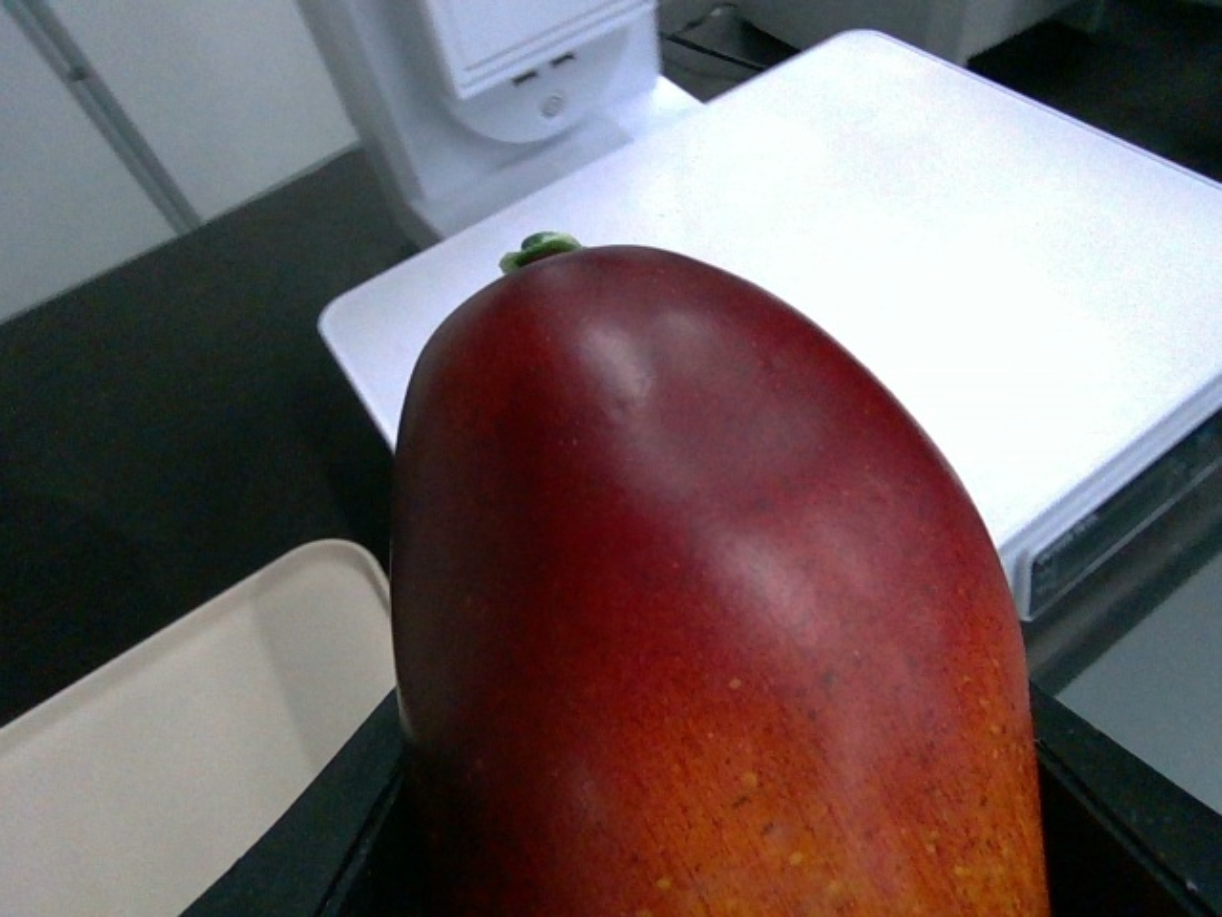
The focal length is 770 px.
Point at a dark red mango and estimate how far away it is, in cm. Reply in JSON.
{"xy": [711, 648], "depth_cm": 6.1}
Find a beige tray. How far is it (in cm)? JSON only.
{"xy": [155, 768], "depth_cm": 33.9}
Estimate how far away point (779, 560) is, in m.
0.06
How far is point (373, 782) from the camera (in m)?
0.07
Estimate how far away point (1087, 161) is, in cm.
35.4
